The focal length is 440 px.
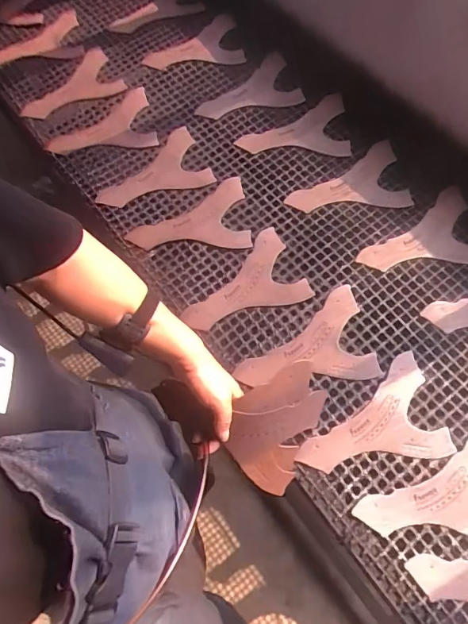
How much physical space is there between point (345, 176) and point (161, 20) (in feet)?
1.924

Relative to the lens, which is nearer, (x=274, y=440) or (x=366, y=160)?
(x=274, y=440)

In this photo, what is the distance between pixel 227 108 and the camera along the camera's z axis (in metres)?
0.908

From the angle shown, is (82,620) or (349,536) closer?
(82,620)

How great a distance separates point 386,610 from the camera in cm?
113.1

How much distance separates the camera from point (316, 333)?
0.711 meters

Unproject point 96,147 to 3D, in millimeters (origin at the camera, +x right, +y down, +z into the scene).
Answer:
(-274, -328, 885)

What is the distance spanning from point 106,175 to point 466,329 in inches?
27.44

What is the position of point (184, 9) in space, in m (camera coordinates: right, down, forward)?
(-0.117, -0.710, 1.045)

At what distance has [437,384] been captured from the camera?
0.677 m

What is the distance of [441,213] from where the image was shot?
0.791m

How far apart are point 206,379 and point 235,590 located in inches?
36.86

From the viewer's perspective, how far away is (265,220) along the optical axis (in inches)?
31.87

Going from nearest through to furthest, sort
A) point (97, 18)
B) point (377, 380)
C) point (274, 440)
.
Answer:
point (274, 440) → point (377, 380) → point (97, 18)

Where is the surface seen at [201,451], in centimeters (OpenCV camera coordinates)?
(-4.4, 18.6, 59.4)

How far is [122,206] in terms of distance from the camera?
83.6 centimetres

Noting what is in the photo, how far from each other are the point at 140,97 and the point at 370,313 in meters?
0.652

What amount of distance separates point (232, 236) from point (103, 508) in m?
0.545

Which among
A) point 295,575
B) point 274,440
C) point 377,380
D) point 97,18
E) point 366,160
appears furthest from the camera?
point 295,575

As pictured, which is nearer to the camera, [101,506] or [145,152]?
[101,506]

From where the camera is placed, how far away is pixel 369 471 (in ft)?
2.089

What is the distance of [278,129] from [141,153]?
0.276m

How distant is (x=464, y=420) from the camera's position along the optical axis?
0.657 meters
